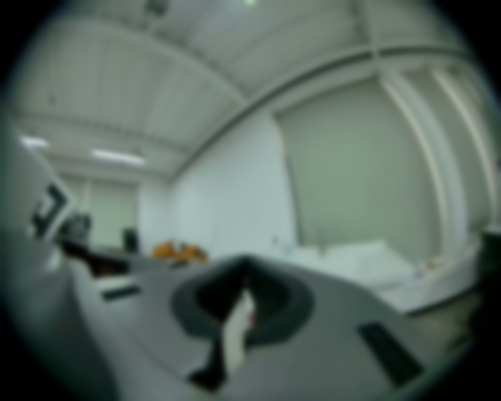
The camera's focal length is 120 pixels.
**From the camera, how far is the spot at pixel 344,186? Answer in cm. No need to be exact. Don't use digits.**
Ninety-five centimetres.

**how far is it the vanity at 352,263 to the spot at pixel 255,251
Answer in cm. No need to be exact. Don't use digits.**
Ninety-eight centimetres.

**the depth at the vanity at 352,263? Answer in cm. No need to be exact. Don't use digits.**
Fifty-nine centimetres.

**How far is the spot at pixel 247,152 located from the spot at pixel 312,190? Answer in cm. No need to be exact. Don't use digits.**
Ninety-four centimetres.

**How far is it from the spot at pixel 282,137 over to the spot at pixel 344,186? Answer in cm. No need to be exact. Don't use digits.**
Ninety-four centimetres.

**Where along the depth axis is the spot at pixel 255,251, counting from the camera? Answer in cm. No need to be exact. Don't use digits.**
One hundred thirty-two centimetres.

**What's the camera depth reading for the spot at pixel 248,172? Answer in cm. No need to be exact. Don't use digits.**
One hundred forty-seven centimetres.

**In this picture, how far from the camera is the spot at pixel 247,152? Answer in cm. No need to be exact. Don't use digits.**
One hundred fifty-one centimetres.

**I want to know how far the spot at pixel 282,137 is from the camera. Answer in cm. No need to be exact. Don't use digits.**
One hundred forty centimetres.

